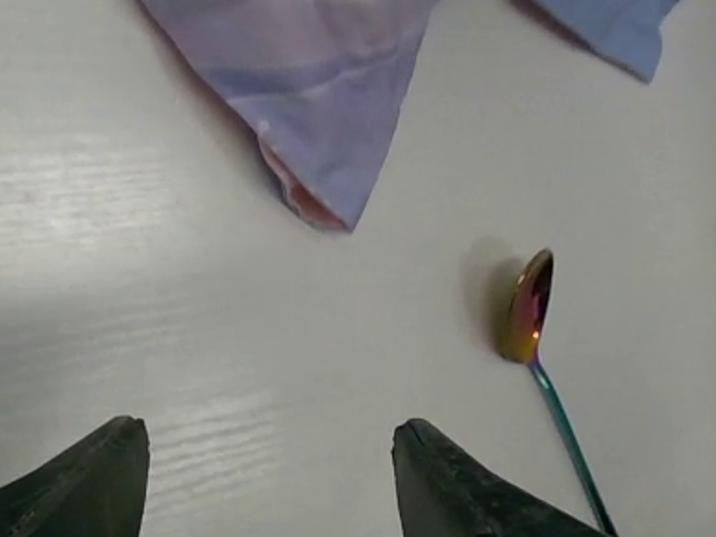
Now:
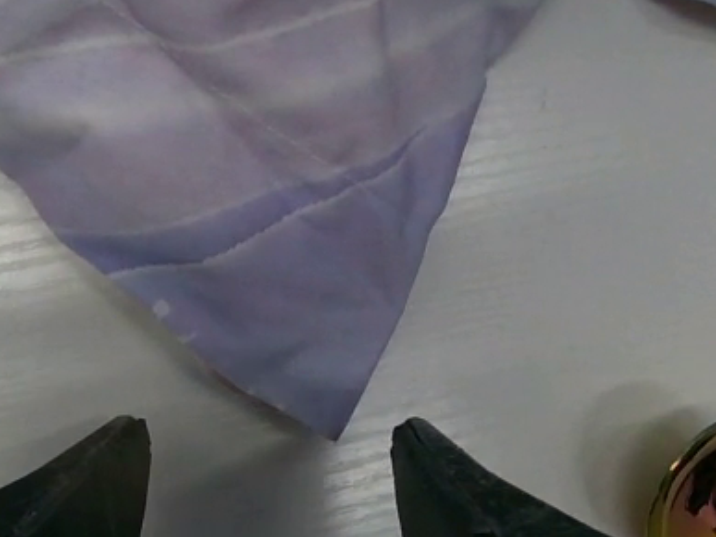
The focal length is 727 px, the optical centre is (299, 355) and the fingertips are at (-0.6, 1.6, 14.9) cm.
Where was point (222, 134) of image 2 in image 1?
[315, 13]
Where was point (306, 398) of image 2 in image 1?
[341, 198]
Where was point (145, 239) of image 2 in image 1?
[269, 72]
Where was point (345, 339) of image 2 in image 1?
[361, 163]
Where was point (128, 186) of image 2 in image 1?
[265, 35]
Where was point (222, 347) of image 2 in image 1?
[299, 156]
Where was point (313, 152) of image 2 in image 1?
[360, 35]
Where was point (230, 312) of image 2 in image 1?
[309, 130]
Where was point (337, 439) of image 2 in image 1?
[350, 235]
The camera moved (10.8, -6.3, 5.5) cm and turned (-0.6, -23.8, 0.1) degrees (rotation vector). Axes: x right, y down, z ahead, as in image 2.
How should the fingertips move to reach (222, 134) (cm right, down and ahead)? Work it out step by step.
In image 1: (315, 13)
Lens distortion: small
Without the rotation = (315, 13) rotated by (0.6, 23.8, -0.1) degrees = (639, -33)
Shift in x = 639 - 222 = 417 px
Pixels from centre = 639 - 299 = 340 px
Depth = (focal length × move right - pixels from centre × move ahead) / shift = (727 × 10.8 - 340 × 5.5) / 417 = (7851.6 - 1870) / 417 = 5981.6 / 417 = 14.3 cm
Right of the camera = (x - centre x) × depth / focal length = (222 - 299) × 14.3 / 727 = -1.5 cm
Down from the camera = (y - centre y) × depth / focal length = (134 - 355) × 14.3 / 727 = -4.3 cm
Offset = (right, down, depth) - fingertips = (-1.5, -4.3, 14.3) - (-0.6, 1.6, 14.9) = (-0.9, -5.9, -0.6) cm
Between the fingers? no
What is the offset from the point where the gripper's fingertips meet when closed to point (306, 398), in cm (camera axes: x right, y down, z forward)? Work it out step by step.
In image 1: (341, 198)
Lens distortion: small
Without the rotation = (341, 198) rotated by (0.6, 23.8, -0.1) degrees = (671, 170)
Shift in x = 671 - 306 = 365 px
Pixels from centre = 671 - 299 = 372 px
Depth = (focal length × move right - pixels from centre × move ahead) / shift = (727 × 10.8 - 372 × 5.5) / 365 = (7851.6 - 2046) / 365 = 5805.6 / 365 = 15.9 cm
Right of the camera = (x - centre x) × depth / focal length = (306 - 299) × 15.9 / 727 = 0.2 cm
Down from the camera = (y - centre y) × depth / focal length = (398 - 355) × 15.9 / 727 = 0.9 cm
Offset = (right, down, depth) - fingertips = (0.2, 0.9, 15.9) - (-0.6, 1.6, 14.9) = (0.8, -0.7, 1.0) cm
Between the fingers? maybe
